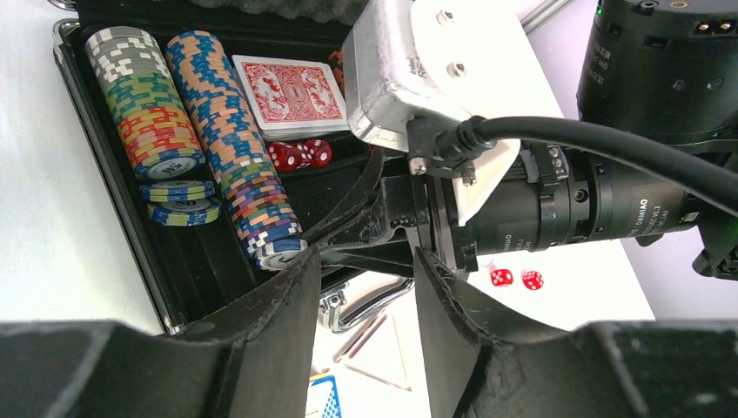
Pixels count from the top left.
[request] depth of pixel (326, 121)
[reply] 12.4 inches or so.
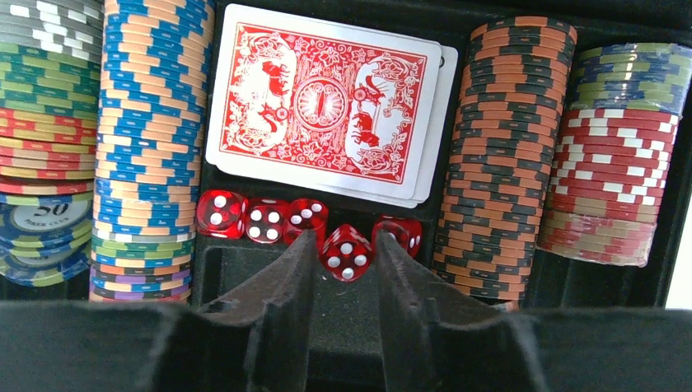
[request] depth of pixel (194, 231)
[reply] 6.0 inches or so.
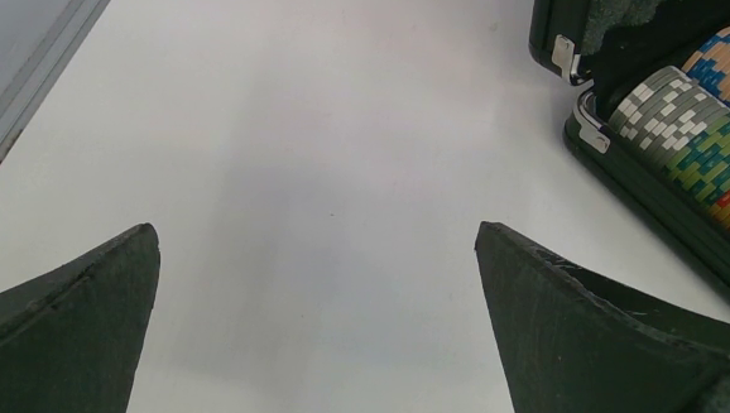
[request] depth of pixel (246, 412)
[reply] 8.4 inches or so.
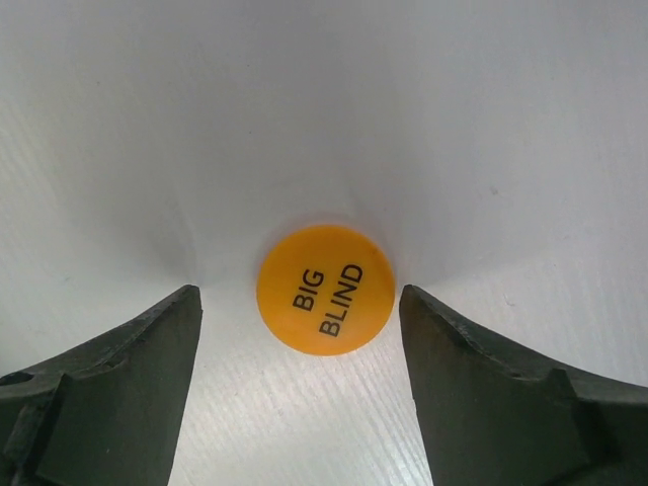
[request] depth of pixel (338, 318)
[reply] 6.0 inches or so.
